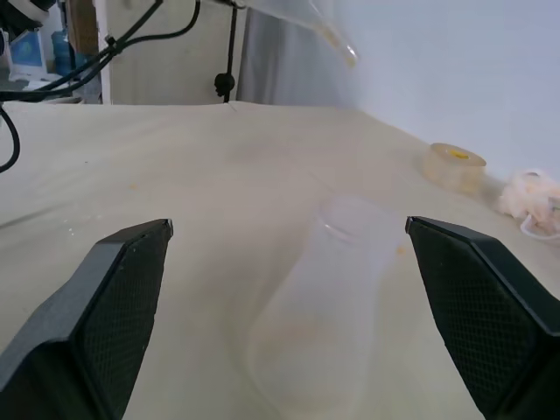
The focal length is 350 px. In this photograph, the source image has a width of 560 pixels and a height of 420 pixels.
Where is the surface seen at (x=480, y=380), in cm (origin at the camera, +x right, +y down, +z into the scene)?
(4.2, 3.4, 7.0)

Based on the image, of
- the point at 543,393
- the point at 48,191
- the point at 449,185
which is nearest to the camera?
the point at 543,393

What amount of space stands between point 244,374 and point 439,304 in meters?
0.194

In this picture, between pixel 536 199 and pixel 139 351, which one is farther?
pixel 536 199

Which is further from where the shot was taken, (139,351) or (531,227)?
(531,227)

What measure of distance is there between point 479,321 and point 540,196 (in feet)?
1.976

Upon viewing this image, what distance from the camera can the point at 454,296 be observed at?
0.079 metres

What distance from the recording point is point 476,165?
61.9 centimetres

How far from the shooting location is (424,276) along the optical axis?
9.6cm

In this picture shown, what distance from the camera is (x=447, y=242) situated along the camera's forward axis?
83 mm

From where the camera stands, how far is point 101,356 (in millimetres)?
61

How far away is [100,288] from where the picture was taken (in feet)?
0.207

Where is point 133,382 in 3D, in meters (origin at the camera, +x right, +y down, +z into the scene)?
(-0.030, 0.036, 0.073)

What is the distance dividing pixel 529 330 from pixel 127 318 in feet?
0.244

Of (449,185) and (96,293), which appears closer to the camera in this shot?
(96,293)

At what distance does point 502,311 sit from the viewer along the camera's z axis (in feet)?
0.210

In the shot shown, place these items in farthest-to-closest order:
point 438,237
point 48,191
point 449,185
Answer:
1. point 449,185
2. point 48,191
3. point 438,237

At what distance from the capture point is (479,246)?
0.242ft

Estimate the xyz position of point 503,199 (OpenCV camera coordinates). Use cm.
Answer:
(38.7, -1.9, 57.8)

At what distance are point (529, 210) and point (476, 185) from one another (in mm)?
106

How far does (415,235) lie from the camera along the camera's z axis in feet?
0.335

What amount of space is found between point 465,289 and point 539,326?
0.018 meters

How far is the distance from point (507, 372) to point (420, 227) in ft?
0.142
